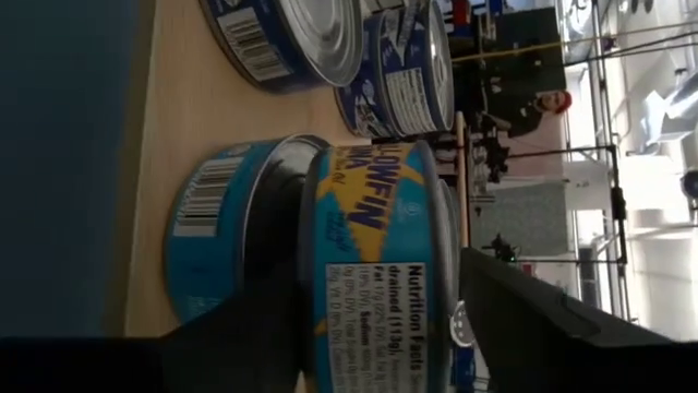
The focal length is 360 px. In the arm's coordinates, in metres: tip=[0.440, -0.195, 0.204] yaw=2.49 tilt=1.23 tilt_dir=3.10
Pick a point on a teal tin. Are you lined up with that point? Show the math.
Teal tin: at (376, 277)
Spot straight below the gripper: (218, 261)
Gap right in the image: about -0.025 m, after correcting for the viewing angle (in raw pixels, the point is right of the landing spot)
Gap up in the image: about -0.005 m
Image right, in the arm's axes = (cos(yaw), sin(yaw)) = (cos(2.49), sin(2.49)) = (-0.795, 0.606)
Image up, in the arm's axes = (-sin(yaw), cos(yaw)) = (-0.606, -0.795)
Move = gap right * image right + gap up * image up = -0.025 * (-0.795, 0.606) + (-0.005) * (-0.606, -0.795) = (0.023, -0.011) m
Target = tip + move = (0.440, -0.195) + (0.023, -0.011) = (0.463, -0.206) m
Length of the move = sqrt(0.023^2 + (-0.011)^2) = 0.025 m
Lined up (within 0.02 m)? 0.025 >= 0.02, so no
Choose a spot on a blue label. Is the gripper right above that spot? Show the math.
Blue label: at (248, 20)
Spot straight below the gripper: (218, 261)
Gap right in the image: about -0.018 m, after correcting for the viewing angle (in raw pixels, the point is right of the landing spot)
Gap up in the image: about 0.086 m
Image right, in the arm's axes = (cos(yaw), sin(yaw)) = (cos(2.49), sin(2.49)) = (-0.795, 0.606)
Image up, in the arm's axes = (-sin(yaw), cos(yaw)) = (-0.606, -0.795)
Move = gap right * image right + gap up * image up = -0.018 * (-0.795, 0.606) + 0.086 * (-0.606, -0.795) = (-0.038, -0.079) m
Target = tip + move = (0.440, -0.195) + (-0.038, -0.079) = (0.402, -0.274) m
Length of the move = sqrt((-0.038)^2 + (-0.079)^2) = 0.088 m
Lined up (within 0.02 m)? 0.088 >= 0.02, so no
